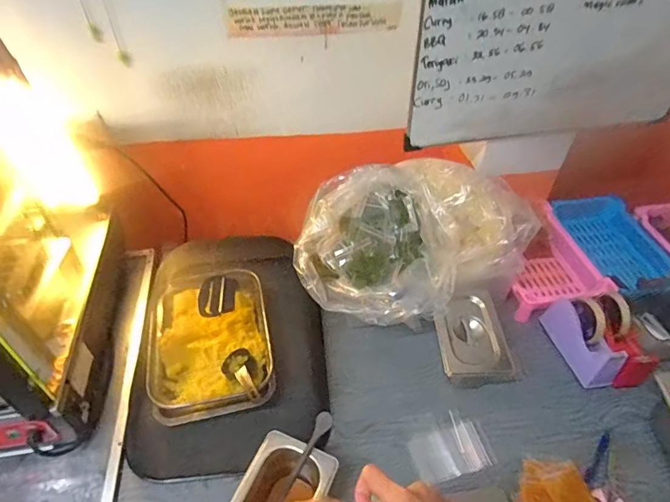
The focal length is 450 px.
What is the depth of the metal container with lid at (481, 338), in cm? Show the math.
Opposite edges: (456, 297), (485, 384)
True span ≈ 16.7 cm
Apparent span = √((485 − 456)² + (384 − 297)²) = 92 px
Depth = focal length × true span / apparent span = 450 × 16.7 / 92 = 81.7 cm
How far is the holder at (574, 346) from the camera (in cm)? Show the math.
Opposite edges: (541, 315), (612, 384)
True span ≈ 18.3 cm
Apparent span = √((612 − 541)² + (384 − 315)²) = 99 px
Depth = focal length × true span / apparent span = 450 × 18.3 / 99 = 83.2 cm
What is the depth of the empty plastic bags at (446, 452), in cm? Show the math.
Opposite edges: (412, 461), (483, 430)
True span ≈ 12.7 cm
Apparent span = √((483 − 412)² + (461 − 430)²) = 77 px
Depth = focal length × true span / apparent span = 450 × 12.7 / 77 = 74.2 cm
